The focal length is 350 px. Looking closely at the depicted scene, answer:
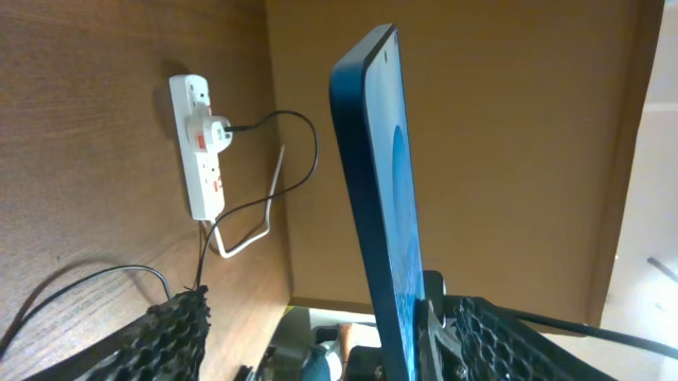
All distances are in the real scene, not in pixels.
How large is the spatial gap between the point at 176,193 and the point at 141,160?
2.96 inches

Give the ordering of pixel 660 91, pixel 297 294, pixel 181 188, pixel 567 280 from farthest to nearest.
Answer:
pixel 660 91, pixel 297 294, pixel 567 280, pixel 181 188

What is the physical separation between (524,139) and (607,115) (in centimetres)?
16.2

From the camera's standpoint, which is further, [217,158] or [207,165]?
[217,158]

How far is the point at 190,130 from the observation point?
0.458m

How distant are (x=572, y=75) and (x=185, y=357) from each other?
0.845 metres

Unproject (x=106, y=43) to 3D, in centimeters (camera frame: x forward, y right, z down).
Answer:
(35.5, -24.3, -15.4)

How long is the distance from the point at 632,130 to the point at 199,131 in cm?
81.4

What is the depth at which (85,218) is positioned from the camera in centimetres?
33.0

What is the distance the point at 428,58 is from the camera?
74.3cm

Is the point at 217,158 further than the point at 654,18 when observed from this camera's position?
No

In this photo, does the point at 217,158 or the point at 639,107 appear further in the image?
the point at 639,107

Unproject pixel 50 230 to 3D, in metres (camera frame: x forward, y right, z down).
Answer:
(0.297, -0.253, 0.034)

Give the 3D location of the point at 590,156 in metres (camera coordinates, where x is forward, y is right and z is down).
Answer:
(0.726, 0.534, -0.075)

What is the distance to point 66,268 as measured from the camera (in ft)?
1.019

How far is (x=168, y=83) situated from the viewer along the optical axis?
451 millimetres

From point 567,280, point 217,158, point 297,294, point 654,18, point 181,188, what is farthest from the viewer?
point 297,294

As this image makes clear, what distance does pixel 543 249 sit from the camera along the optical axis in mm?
795

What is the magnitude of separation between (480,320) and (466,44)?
75.6 cm

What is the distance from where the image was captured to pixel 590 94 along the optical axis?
69.8 cm

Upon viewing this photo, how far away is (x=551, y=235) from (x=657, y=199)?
149.4cm

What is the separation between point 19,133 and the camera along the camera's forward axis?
0.274 metres

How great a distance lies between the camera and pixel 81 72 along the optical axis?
0.326 meters
